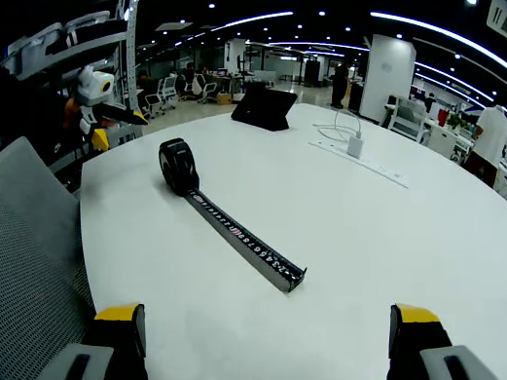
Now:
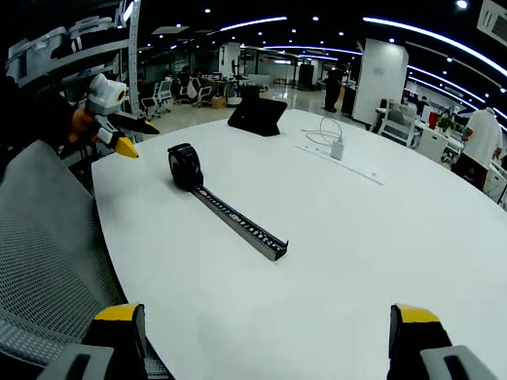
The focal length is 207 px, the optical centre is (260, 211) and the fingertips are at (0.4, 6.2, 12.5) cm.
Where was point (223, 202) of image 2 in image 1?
[220, 209]
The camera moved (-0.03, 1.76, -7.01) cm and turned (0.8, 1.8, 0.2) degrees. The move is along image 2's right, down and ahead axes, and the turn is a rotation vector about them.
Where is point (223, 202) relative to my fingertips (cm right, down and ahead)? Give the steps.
In image 1: (220, 209)
Lens distortion: too large to triangulate
Estimated depth ≈ 36.4 cm
Right of the camera ≈ -6.7 cm
Down from the camera ≈ -1.6 cm
From the fingertips = (right, down, depth) - fingertips = (-6.7, -1.6, 36.4) - (0.4, 6.2, 12.5) = (-7.1, -7.8, 23.9) cm
Would the fingertips close on that exact spot? no
